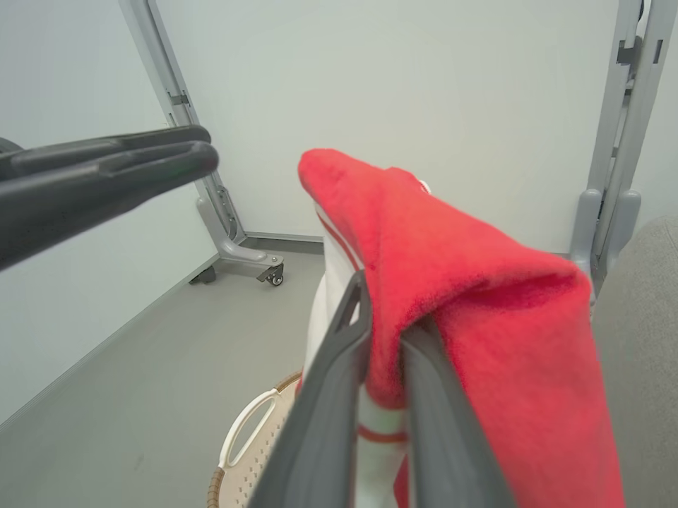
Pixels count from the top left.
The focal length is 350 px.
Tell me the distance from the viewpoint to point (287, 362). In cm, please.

74.7 centimetres

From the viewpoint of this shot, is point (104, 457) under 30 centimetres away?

no

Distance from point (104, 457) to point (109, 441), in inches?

1.3 inches

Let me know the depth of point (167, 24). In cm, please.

83.9 centimetres

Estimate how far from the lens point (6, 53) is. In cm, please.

58.9 centimetres

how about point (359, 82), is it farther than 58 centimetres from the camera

yes

